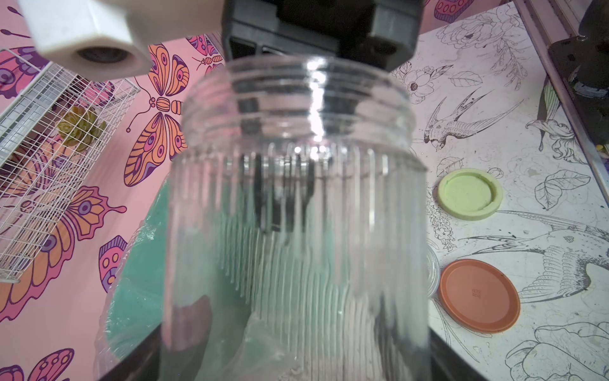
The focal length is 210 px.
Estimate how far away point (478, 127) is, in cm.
38.4
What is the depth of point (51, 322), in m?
0.360
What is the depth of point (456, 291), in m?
0.290
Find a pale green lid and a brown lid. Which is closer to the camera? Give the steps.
Pale green lid: pixel (470, 192), depth ≈ 34.2 cm
Brown lid: pixel (479, 294), depth ≈ 27.9 cm
Compare the depths: 27.9 < 34.2
Answer: brown lid
